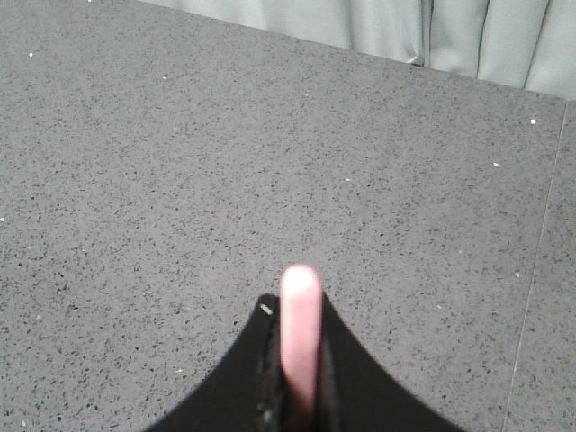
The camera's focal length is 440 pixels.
<question>Where in the image do you see the pale pink chopstick, and how far from the camera (in cm)?</question>
<answer>[301, 333], 8.6 centimeters</answer>
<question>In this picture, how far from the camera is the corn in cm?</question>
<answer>I can't see the corn here.</answer>
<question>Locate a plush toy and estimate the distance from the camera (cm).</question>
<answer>I can't tell, because I don't see any plush toy.</answer>
